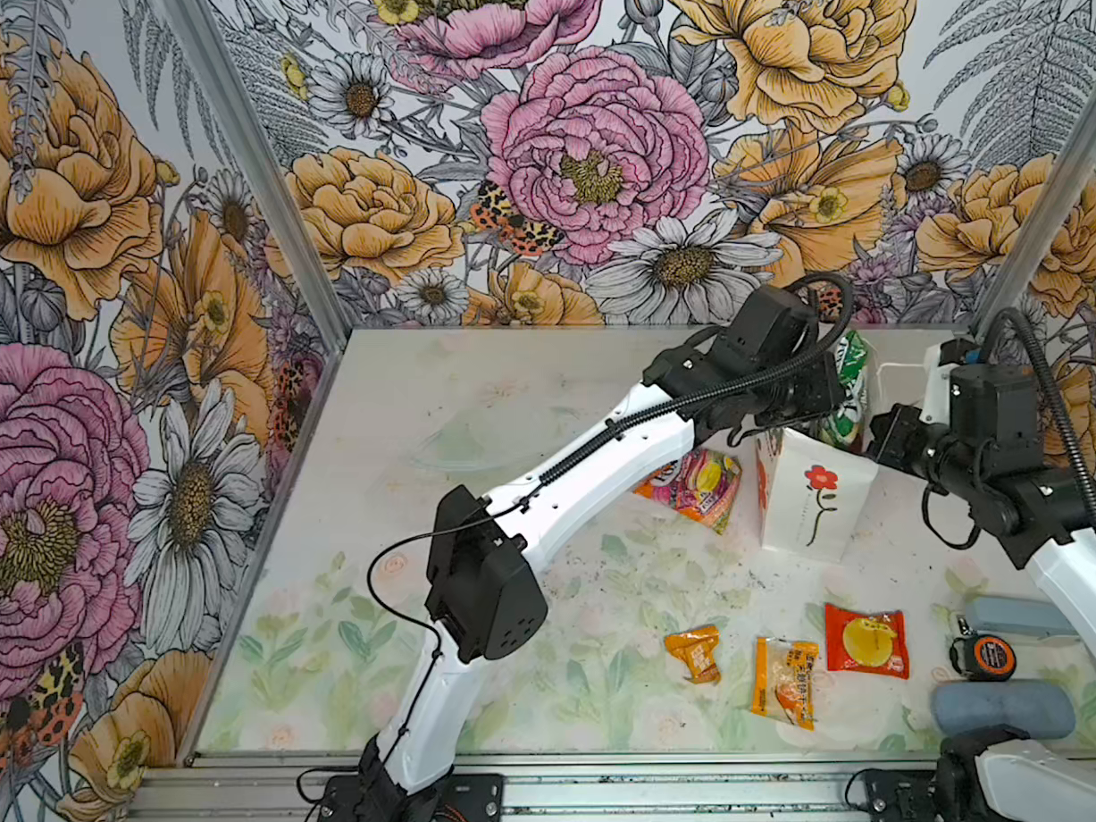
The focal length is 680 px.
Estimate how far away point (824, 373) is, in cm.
69.1
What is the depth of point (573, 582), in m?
0.925
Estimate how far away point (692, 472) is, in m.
0.987
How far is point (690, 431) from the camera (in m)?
0.573
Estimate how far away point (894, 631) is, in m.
0.875
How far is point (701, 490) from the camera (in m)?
0.978
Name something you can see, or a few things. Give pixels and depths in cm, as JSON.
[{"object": "orange yellow snack packet", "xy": [783, 672], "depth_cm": 83.6}, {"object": "small orange candy packet", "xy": [695, 647], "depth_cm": 85.5}, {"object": "white floral paper bag", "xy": [811, 490], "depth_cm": 82.0}, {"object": "black orange tape measure", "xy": [984, 658], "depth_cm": 83.4}, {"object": "red yellow snack packet", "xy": [875, 643], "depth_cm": 86.3}]
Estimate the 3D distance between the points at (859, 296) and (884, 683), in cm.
66.8
